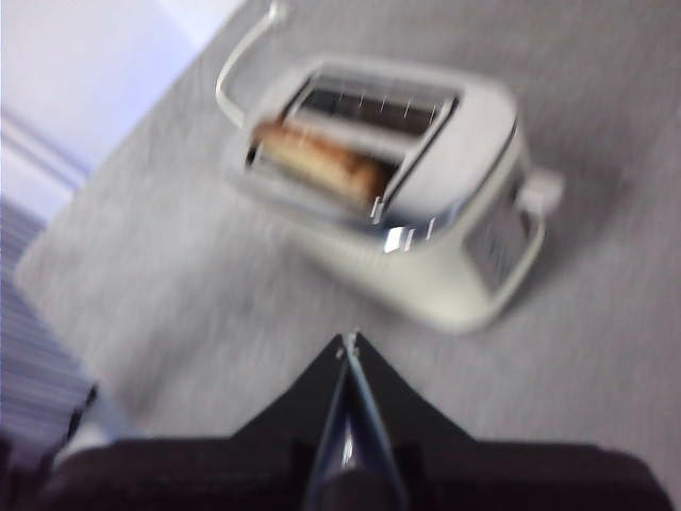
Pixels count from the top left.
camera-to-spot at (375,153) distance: 35.2 cm
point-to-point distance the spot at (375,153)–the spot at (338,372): 26.7 cm
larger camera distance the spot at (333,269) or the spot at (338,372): The spot at (333,269)
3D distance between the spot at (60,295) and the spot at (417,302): 60.6 cm
